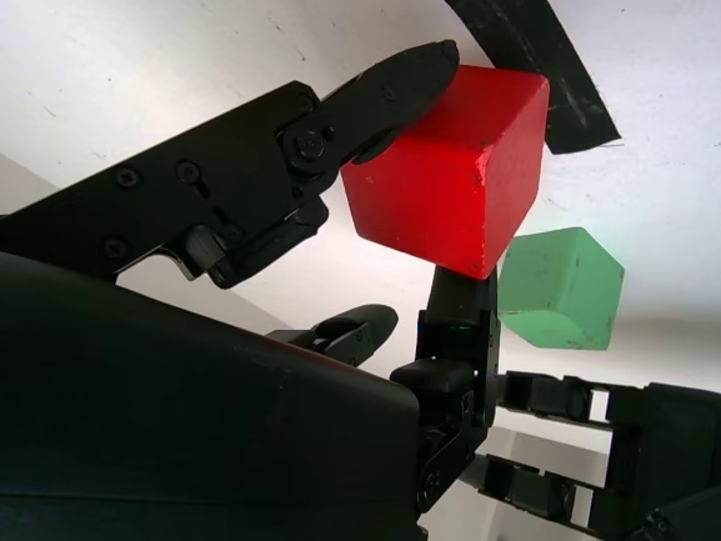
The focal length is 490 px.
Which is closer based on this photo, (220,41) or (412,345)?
(220,41)

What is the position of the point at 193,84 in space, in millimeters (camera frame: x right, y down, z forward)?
(-93, -103, 274)

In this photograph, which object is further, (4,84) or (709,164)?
(4,84)

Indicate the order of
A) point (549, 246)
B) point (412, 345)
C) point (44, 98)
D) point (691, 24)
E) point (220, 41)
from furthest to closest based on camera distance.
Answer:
point (412, 345) → point (44, 98) → point (549, 246) → point (220, 41) → point (691, 24)

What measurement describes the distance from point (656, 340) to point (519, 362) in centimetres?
17.7

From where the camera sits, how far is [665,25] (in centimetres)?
14.0

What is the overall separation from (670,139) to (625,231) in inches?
2.63

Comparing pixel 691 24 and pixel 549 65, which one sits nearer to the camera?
pixel 691 24

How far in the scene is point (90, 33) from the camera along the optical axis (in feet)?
0.88

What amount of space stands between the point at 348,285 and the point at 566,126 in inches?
12.67

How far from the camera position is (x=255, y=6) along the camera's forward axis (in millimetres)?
201

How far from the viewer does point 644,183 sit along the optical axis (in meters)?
0.20

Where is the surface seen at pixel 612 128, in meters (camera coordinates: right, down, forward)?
(0.095, -0.054, 0.181)

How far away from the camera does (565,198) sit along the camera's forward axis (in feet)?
0.75

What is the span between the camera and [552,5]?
0.488 ft

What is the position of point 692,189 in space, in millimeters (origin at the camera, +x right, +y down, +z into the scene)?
(134, -33, 191)

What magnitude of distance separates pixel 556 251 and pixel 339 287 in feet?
0.95

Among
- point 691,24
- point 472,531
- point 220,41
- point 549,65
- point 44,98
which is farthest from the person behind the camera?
point 472,531

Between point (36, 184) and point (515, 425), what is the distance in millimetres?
769

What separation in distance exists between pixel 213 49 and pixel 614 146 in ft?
0.61

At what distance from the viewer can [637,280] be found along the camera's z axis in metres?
0.27

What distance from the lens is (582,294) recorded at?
0.780ft

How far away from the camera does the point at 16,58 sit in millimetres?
333
